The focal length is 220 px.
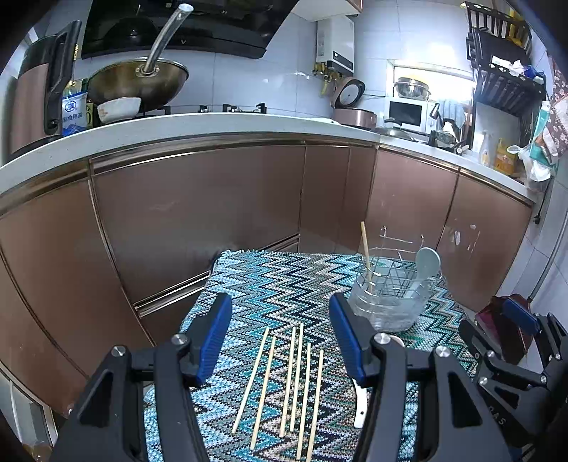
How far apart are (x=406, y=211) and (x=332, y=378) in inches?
38.86

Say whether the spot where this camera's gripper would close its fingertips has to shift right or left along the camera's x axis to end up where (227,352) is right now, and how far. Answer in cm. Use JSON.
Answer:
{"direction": "left", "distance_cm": 8.5}

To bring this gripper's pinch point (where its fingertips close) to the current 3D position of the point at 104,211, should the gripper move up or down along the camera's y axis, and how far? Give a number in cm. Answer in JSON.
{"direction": "up", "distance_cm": 8.5}

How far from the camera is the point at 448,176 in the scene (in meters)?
0.768

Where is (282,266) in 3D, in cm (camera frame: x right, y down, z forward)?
(0.4, 6.3, 51.0)

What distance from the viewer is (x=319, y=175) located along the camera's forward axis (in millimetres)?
723

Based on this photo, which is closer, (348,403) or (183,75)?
(348,403)

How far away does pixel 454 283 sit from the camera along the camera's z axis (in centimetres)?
87.0

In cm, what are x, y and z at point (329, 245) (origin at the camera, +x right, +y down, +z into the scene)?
(22.3, 3.0, 98.7)

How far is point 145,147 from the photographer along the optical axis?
31.1 cm

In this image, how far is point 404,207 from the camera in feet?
3.252

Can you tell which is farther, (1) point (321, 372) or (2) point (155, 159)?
(2) point (155, 159)

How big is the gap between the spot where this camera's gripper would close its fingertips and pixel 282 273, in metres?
0.362

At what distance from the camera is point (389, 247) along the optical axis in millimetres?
1128

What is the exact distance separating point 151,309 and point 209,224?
254 mm

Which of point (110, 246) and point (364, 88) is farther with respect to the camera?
point (364, 88)

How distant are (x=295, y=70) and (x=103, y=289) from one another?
1478mm

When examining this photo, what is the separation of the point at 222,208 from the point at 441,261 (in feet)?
3.530

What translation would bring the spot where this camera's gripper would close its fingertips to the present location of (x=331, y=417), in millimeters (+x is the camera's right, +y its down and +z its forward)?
(67, 202, 82)

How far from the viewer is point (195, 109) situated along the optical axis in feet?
2.697

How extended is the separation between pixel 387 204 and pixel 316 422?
1.087m

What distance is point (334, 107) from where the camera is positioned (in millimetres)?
1358

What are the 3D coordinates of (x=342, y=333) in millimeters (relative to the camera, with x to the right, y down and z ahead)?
(29, 44, 93)

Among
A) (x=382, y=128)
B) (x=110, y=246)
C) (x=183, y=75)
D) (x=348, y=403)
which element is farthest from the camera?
(x=382, y=128)

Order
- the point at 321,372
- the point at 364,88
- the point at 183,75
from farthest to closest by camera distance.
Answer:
the point at 364,88
the point at 183,75
the point at 321,372

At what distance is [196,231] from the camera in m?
0.470

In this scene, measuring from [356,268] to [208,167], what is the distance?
41.3 centimetres
